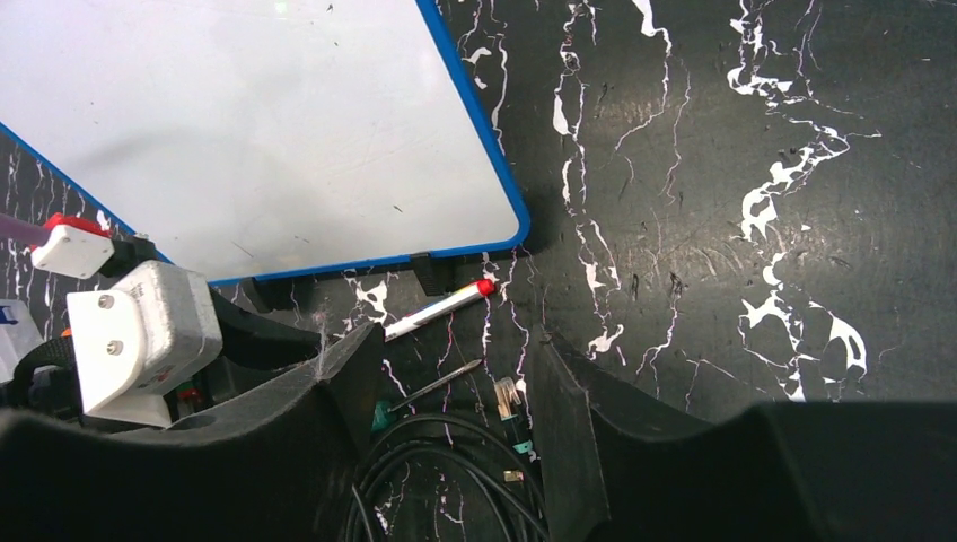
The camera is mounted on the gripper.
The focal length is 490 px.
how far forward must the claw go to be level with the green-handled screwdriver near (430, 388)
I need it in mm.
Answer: The green-handled screwdriver near (430, 388) lies ahead of the gripper tips, along the gripper axis, by 66 mm.
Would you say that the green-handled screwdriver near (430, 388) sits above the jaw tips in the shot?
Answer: No.
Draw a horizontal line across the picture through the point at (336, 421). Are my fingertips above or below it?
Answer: In the picture, the fingertips are above the point at (336, 421).
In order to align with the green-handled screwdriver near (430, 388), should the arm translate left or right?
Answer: Relative to the gripper, the green-handled screwdriver near (430, 388) is on the left.
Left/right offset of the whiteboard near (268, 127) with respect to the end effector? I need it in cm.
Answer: For the fingers to line up with the whiteboard near (268, 127), the hand should shift 10.0 cm left.
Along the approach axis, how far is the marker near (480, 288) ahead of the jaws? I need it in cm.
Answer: In the gripper's forward direction, the gap from the tips to the marker near (480, 288) measures 10.9 cm.
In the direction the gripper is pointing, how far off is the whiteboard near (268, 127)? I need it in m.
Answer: Along the gripper's pointing direction, the whiteboard near (268, 127) lies ahead of the fingertips by 0.141 m.
